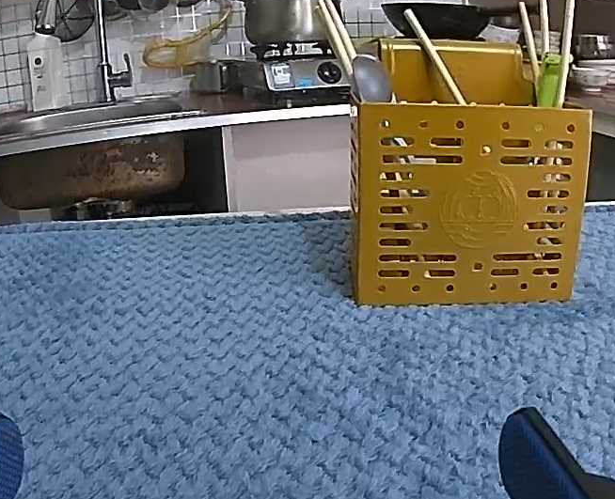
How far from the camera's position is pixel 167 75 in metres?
1.58

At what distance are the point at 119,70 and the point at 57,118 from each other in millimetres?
239

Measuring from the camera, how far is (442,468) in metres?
0.23

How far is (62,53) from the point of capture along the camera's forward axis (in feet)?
4.81

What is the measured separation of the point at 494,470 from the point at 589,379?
0.10 metres

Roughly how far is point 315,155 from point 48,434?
108.2 cm

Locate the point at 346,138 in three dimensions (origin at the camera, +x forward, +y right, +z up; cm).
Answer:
(129.3, 8.9, 24.9)

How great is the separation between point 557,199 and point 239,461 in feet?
0.82

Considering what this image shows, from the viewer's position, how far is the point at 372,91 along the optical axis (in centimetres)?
37.4

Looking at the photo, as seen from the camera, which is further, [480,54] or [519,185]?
[480,54]

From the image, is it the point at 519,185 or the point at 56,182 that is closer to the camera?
the point at 519,185

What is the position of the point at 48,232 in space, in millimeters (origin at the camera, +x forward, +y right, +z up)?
(511, -244, 17)

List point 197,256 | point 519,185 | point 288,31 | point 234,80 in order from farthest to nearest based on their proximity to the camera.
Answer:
1. point 234,80
2. point 288,31
3. point 197,256
4. point 519,185

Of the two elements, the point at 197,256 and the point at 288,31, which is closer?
the point at 197,256

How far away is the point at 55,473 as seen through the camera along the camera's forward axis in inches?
8.90

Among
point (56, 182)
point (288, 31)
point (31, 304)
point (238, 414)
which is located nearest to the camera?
point (238, 414)

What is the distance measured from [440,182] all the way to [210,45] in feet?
4.66

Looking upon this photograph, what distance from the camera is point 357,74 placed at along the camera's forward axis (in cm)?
37.3

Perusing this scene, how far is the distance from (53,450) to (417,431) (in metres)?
0.17

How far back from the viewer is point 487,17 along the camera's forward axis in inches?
56.15

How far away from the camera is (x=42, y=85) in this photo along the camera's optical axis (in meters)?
1.44

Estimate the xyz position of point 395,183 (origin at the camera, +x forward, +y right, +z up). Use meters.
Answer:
(0.346, 0.053, 0.039)

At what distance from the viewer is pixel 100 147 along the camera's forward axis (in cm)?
113.6
